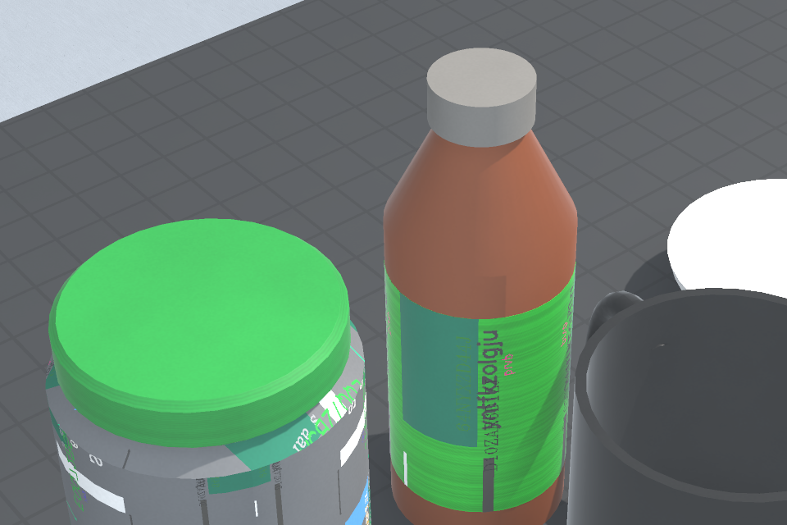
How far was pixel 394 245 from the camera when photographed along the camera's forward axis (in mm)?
518

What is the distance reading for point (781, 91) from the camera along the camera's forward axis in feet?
2.532

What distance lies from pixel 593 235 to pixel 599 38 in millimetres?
143

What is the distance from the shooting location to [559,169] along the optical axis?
2.397 ft

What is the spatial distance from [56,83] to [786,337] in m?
1.904

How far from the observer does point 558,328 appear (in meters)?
0.532

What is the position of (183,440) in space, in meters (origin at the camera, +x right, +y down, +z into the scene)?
(-0.049, 0.041, 0.423)

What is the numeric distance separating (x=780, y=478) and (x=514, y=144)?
0.433 ft

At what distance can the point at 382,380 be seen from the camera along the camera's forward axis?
63.4 cm

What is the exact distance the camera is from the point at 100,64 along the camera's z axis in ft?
7.715

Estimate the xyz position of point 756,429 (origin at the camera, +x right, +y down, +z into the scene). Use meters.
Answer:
(0.106, 0.049, 0.534)

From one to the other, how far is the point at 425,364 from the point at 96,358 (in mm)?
130

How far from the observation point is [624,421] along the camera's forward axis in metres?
0.526

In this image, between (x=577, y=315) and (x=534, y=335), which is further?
(x=577, y=315)

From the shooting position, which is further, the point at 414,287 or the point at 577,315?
the point at 577,315

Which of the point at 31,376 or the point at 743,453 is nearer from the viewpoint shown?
the point at 743,453

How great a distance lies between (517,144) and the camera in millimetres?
501
